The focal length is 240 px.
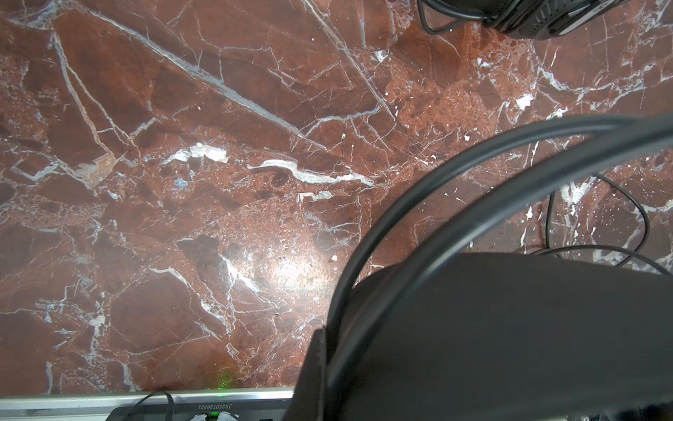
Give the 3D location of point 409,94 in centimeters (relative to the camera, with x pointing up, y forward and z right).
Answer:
(11.0, 24.1, 7.6)

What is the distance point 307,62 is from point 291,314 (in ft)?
0.79

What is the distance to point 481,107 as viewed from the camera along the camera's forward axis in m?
0.26

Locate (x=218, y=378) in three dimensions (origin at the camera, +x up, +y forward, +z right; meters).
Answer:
(-0.172, 0.258, -0.127)

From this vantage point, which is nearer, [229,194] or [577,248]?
[229,194]

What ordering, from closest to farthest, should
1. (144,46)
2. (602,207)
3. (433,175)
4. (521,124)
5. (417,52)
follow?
1. (433,175)
2. (144,46)
3. (417,52)
4. (521,124)
5. (602,207)

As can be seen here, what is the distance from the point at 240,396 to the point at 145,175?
240 millimetres

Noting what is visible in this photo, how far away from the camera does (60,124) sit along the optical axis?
0.20 metres

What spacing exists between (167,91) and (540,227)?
0.43 metres

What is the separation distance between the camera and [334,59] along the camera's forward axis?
0.22 m

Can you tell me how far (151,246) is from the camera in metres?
0.22

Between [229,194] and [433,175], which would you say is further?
[229,194]

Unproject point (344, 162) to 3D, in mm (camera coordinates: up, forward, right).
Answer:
(45, 241, 10)

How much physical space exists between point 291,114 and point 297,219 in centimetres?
9.6

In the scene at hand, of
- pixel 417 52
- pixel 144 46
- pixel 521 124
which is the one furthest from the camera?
pixel 521 124

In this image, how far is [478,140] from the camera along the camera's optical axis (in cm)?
26.3

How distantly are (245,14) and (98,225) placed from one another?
0.22 metres

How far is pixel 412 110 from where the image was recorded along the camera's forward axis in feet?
0.80

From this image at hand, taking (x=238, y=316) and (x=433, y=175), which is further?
(x=238, y=316)

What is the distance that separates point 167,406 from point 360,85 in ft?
1.20

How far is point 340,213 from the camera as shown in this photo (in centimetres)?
25.0

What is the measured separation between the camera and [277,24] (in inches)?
8.27

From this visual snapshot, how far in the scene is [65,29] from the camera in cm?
18.6
